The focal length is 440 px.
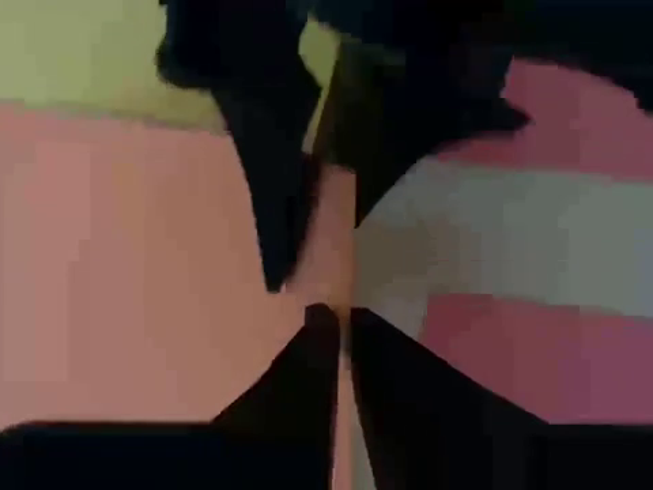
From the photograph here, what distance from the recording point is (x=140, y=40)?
0.20 meters

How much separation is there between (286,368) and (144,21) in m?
0.19

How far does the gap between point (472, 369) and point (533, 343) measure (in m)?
0.03

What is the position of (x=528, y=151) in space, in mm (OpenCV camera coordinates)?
(87, -40, 194)

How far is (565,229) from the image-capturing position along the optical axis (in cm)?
19.6

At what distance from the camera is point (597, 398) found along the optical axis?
199mm

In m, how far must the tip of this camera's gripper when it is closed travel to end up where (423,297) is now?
0.10

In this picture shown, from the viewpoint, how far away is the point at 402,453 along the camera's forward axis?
0.07 metres

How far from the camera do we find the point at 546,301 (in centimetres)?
19.8

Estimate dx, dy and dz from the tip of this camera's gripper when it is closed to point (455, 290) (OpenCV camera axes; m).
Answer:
(0.053, 0.000, 0.090)

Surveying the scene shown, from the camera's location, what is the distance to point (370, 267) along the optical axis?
20.1cm

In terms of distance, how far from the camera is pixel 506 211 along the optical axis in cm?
19.7

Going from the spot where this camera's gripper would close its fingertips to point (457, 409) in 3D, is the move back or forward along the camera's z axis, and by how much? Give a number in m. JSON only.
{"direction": "back", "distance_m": 0.050}

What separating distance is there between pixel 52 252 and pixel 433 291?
0.536 ft

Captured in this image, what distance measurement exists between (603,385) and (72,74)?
27.8 centimetres

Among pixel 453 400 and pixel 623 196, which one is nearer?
pixel 453 400

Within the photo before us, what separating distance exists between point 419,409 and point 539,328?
0.16 meters

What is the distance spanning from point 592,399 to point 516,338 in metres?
0.04

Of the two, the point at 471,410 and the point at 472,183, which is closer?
the point at 471,410

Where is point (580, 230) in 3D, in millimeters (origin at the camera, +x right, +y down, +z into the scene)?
(109, -6, 195)

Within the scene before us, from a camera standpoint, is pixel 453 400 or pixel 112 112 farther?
pixel 112 112

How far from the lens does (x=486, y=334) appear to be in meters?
0.20

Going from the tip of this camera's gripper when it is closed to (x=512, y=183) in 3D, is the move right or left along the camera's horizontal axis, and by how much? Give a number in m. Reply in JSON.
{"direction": "right", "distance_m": 0.077}

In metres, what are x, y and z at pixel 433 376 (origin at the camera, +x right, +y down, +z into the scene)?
(0.017, 0.021, 0.070)

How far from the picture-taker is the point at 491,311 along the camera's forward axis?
0.654 ft
